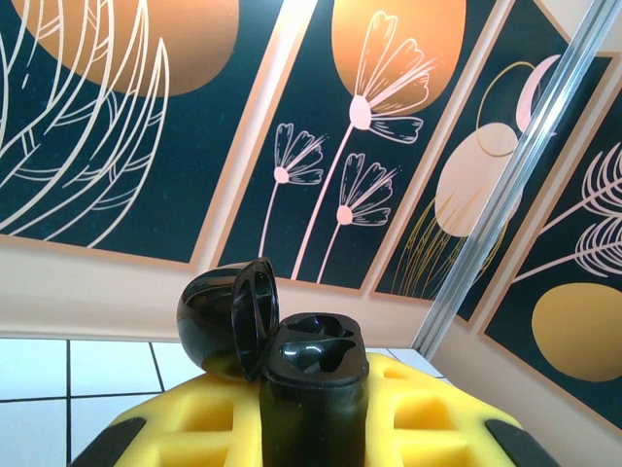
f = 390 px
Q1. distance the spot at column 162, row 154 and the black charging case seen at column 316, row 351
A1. The 3D distance between the spot at column 162, row 154 and the black charging case seen at column 316, row 351 comes to 45.8 centimetres.

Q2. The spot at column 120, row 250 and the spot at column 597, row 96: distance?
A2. Taking depth into account, the spot at column 120, row 250 and the spot at column 597, row 96 are 90.5 centimetres apart.

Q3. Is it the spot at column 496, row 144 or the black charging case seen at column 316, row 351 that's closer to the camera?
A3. Between the black charging case seen at column 316, row 351 and the spot at column 496, row 144, the nearer to the camera turns out to be the black charging case seen at column 316, row 351.

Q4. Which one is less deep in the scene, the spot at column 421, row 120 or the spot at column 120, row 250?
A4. The spot at column 421, row 120 and the spot at column 120, row 250 differ in depth, and the closer of them is the spot at column 120, row 250.

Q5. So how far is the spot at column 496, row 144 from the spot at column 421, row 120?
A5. In the real scene, the spot at column 496, row 144 and the spot at column 421, row 120 are separated by 23.1 centimetres, point to point.

